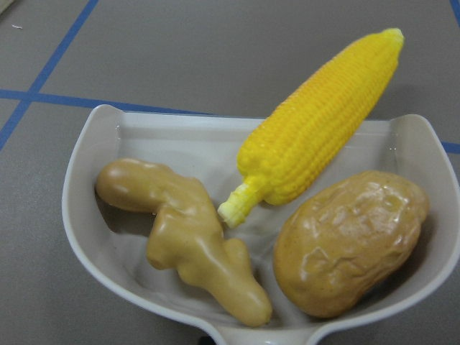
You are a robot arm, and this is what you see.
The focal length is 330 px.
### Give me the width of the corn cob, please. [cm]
4.9 cm

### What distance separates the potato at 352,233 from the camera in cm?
16.0 cm

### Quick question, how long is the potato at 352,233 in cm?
8.8 cm

